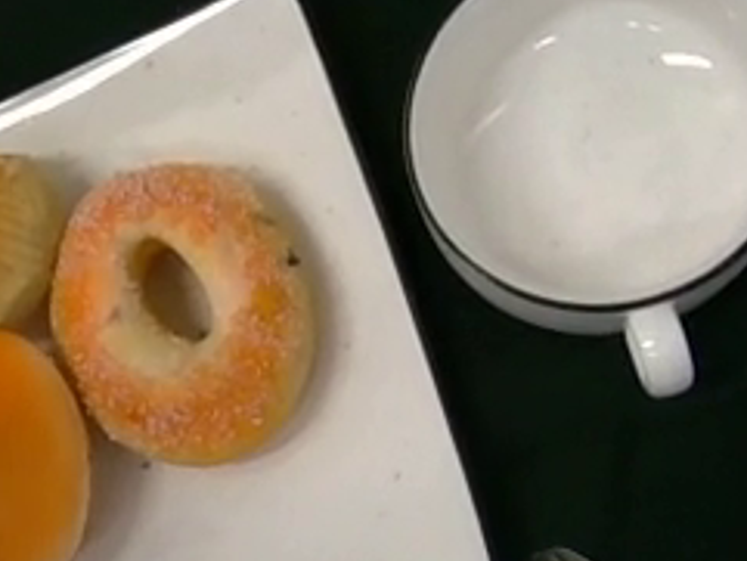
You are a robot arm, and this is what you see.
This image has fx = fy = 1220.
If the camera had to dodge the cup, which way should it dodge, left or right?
left

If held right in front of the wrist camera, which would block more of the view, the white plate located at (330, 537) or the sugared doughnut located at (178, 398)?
the white plate

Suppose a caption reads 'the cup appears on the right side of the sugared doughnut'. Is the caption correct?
yes

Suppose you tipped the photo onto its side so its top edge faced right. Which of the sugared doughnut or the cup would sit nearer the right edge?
the cup

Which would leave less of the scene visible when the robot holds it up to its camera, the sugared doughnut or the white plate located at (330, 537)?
the white plate

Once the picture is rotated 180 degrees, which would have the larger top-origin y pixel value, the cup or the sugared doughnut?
the cup

